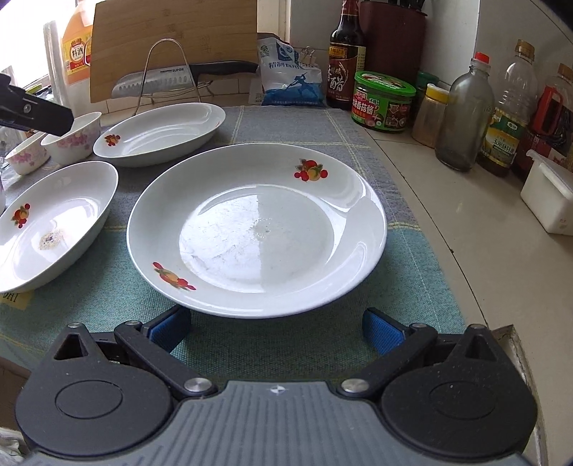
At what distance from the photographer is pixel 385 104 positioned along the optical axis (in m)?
0.34

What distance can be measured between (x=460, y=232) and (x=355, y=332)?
0.16 meters

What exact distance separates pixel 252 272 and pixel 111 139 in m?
0.31

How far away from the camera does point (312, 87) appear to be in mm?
412

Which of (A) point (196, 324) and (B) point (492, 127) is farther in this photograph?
(B) point (492, 127)

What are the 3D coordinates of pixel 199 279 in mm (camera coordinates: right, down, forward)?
(-52, 22, 172)

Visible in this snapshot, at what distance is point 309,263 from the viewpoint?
183mm

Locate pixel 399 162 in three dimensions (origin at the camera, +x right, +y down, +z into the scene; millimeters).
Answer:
(157, -107, 304)

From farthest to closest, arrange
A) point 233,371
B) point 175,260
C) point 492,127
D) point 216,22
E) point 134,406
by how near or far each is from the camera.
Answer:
1. point 216,22
2. point 492,127
3. point 175,260
4. point 233,371
5. point 134,406

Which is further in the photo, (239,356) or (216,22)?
(216,22)

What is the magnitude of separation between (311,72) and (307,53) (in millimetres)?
42

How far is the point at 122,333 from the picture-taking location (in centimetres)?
7.5

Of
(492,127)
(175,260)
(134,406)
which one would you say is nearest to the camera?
(134,406)

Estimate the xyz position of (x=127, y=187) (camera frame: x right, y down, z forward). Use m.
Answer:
(-0.166, -0.065, 0.257)

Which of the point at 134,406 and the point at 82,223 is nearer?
the point at 134,406

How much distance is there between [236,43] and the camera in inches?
15.54

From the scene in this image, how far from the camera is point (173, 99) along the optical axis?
49.7 cm

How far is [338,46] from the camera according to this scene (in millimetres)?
359

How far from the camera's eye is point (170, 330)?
0.11m

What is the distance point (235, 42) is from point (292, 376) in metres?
0.53

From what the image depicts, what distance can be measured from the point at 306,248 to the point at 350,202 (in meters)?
0.05

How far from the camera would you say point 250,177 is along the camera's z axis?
24.3 centimetres

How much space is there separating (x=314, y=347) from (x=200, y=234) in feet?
0.40
